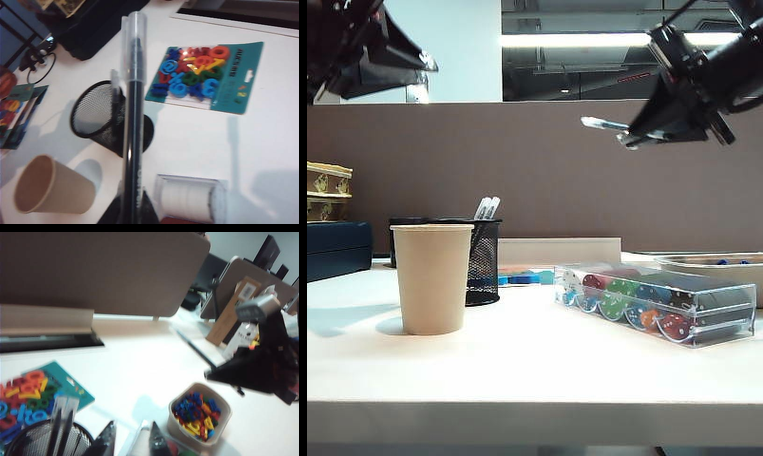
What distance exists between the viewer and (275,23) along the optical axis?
1.130 ft

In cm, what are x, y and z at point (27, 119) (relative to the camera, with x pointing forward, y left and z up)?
(54.0, 31.5, -2.1)

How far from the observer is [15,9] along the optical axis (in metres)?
2.217

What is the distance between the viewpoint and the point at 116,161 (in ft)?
1.161

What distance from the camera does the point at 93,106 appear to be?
0.331 m

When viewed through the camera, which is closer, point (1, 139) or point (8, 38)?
point (1, 139)

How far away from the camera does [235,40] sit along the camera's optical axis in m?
0.365

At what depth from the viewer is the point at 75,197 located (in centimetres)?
29.9

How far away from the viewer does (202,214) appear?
22.2 centimetres

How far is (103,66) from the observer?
517 millimetres

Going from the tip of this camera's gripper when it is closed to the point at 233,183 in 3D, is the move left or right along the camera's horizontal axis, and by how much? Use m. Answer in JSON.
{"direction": "right", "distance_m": 0.107}

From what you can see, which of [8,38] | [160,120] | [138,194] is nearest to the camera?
[138,194]

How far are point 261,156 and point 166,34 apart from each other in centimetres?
32.0

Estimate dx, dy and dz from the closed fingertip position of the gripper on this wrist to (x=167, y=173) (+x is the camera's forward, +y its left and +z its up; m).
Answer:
(0.206, -0.031, -0.050)

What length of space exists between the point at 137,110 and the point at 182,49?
33.4 cm

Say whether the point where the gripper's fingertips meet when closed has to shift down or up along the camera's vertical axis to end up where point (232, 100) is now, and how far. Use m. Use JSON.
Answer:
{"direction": "up", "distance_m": 0.053}

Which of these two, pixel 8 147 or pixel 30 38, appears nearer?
pixel 8 147

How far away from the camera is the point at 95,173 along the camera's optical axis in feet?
1.189

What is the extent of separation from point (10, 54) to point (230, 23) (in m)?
2.674

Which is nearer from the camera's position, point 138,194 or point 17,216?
point 138,194

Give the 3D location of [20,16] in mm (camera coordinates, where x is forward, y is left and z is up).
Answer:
(2266, 1402, 1017)

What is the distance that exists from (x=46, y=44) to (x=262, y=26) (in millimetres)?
661

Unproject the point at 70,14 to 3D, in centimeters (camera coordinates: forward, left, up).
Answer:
(52.5, 20.2, 23.9)

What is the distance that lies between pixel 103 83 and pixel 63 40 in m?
0.283

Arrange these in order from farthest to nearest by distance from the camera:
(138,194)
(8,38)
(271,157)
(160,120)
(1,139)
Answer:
(8,38) → (1,139) → (160,120) → (271,157) → (138,194)

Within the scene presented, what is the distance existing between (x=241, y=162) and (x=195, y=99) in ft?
0.390

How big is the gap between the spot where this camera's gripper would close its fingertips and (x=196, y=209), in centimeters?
15.6
